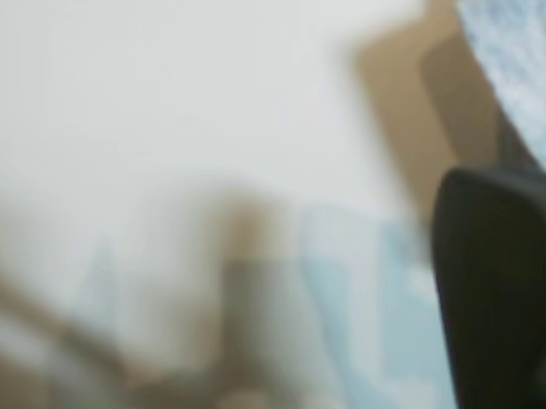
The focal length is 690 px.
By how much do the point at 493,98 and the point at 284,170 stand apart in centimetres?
6.1

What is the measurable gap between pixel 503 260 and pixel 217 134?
145 mm

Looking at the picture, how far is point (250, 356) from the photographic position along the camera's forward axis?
0.743ft

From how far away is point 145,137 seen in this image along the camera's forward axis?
22.7 cm

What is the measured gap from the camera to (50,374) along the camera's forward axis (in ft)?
0.896

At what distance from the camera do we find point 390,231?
0.196 metres

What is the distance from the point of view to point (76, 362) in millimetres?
264

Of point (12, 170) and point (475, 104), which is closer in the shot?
point (475, 104)

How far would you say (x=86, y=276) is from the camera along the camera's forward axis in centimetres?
25.2

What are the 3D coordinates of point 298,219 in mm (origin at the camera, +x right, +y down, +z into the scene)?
(7, 5, 208)

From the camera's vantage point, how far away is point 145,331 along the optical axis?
9.66 inches

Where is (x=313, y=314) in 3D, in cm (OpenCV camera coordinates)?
(1.2, 3.4, 21.3)

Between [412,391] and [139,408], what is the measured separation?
0.107 meters

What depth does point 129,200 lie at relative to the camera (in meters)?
0.235

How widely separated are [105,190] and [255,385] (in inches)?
3.36

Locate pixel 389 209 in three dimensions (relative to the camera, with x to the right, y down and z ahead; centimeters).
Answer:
(3.2, 0.2, 19.5)

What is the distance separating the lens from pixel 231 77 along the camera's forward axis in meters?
0.209

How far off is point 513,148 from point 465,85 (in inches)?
0.78

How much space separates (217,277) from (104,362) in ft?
0.220
